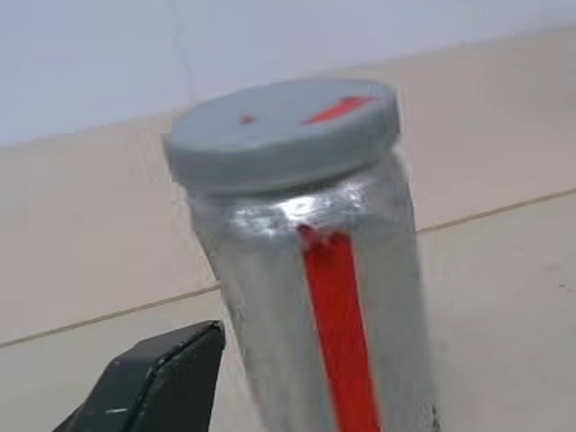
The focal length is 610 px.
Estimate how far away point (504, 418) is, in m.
0.190
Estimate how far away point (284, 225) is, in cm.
11.0
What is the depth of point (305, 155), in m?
0.107
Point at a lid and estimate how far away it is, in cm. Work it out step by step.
Position in the image: (281, 135)
Edges: (169, 160), (398, 109)
Apparent size = √((398 - 169)² + (160 - 109)²) = 235 px
Physical size ≈ 4.4 cm
Depth = focal length · physical size / apparent size = 610 · 4.4 / 235 = 11.4 cm
